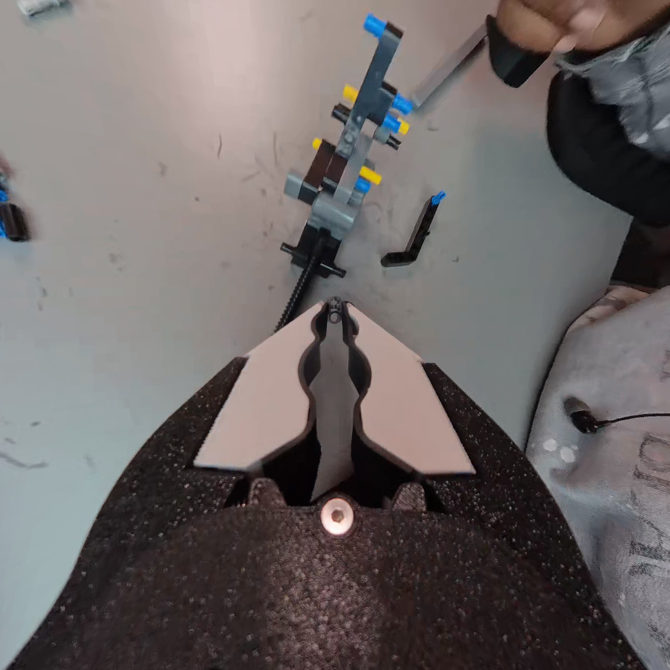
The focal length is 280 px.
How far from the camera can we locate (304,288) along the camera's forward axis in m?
0.158

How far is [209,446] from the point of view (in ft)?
0.223

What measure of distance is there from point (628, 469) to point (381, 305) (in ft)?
0.543

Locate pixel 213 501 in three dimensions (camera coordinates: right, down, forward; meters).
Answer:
(-0.025, 0.034, 0.057)

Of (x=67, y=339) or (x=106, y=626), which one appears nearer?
(x=106, y=626)

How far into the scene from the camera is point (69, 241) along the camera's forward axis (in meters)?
0.139

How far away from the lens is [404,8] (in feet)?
0.728

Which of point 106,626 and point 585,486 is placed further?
point 585,486

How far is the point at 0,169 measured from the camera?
130 mm

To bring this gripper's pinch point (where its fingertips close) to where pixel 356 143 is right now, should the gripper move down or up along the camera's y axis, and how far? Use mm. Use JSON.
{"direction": "up", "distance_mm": 86}

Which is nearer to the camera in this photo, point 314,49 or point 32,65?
point 32,65

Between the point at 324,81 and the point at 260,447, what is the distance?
0.236 metres

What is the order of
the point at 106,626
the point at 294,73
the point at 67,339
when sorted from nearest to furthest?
the point at 106,626 → the point at 67,339 → the point at 294,73

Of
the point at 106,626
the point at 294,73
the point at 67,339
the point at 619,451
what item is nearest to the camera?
the point at 106,626

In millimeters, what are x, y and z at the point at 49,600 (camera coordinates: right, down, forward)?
(-123, 114, 121)

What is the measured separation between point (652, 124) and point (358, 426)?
0.366 m

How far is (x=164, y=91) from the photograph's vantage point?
0.527ft

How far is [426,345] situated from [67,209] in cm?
21.4

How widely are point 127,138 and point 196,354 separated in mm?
123

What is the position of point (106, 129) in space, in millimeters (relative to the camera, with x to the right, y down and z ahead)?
(-122, -109, 150)

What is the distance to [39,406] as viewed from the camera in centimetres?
12.8

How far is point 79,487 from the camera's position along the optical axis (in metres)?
0.128

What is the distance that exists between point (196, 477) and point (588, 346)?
25.4 cm

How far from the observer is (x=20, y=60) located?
142mm

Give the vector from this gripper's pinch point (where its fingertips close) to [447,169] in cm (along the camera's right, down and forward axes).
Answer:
(8.6, -11.2, 6.2)

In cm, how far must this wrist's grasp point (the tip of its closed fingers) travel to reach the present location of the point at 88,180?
14.2

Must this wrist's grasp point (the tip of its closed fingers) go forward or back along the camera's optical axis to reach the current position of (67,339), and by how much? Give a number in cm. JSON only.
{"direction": "back", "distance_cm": 1.9}
